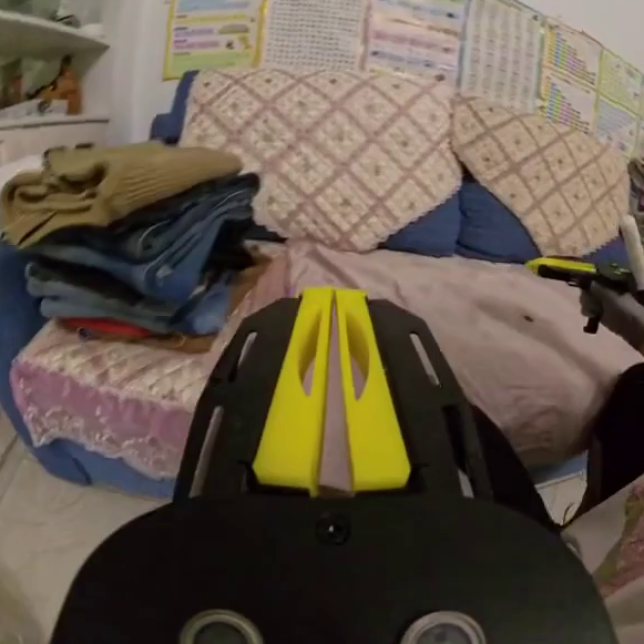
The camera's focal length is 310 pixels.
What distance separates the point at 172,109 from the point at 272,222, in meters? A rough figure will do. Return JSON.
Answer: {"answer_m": 0.93}
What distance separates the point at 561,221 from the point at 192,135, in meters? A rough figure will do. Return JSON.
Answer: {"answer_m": 2.13}
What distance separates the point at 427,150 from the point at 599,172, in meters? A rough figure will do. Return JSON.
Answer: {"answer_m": 1.33}
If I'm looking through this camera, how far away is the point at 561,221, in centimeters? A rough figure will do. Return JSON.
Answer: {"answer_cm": 144}
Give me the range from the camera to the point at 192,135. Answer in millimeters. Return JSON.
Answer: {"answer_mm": 1318}
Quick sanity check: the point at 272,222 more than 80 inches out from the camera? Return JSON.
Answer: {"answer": false}
